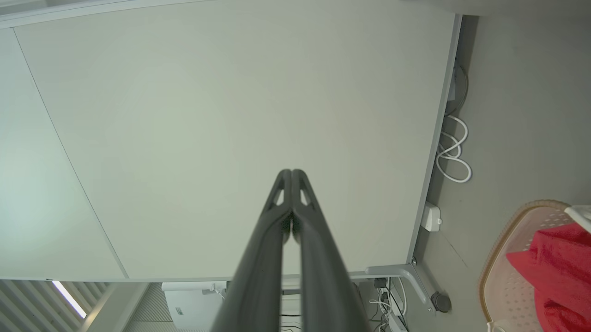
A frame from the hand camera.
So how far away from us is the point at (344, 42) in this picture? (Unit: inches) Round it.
22 inches
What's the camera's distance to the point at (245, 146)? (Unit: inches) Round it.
27 inches
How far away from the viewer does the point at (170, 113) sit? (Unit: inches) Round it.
25 inches
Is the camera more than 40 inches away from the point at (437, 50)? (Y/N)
N
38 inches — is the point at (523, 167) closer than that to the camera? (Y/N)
Y
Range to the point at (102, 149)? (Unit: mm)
678 millimetres
